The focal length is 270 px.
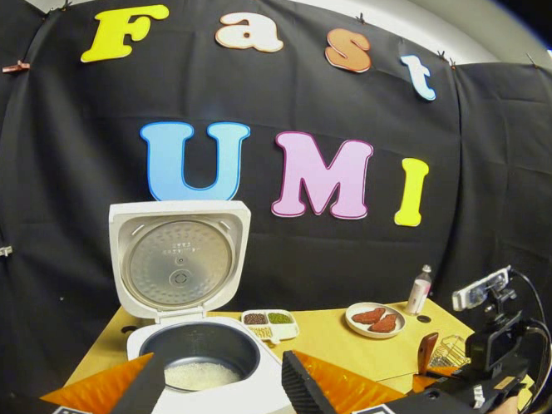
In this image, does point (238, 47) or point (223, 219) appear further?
point (238, 47)

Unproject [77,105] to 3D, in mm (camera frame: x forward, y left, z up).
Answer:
(617, 596, 397)

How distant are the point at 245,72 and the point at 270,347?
92.5cm

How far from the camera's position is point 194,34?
0.70 meters

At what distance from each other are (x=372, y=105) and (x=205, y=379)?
3.520 feet

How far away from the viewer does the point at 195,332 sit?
0.45 m

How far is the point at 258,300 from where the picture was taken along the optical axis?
0.86 meters

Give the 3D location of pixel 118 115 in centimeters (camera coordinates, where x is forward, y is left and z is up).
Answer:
(66.7, 45.8, 33.5)

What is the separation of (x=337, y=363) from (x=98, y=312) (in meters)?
0.80

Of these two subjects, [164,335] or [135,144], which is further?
[135,144]

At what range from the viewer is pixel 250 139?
0.80 m

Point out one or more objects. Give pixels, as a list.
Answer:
- chopstick holder [454, 351]

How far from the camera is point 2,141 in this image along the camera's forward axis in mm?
493

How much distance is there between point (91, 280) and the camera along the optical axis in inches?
27.03

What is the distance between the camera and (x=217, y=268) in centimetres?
47.1

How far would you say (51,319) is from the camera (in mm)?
613

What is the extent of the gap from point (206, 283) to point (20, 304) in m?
0.76

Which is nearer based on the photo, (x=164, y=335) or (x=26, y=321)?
(x=164, y=335)
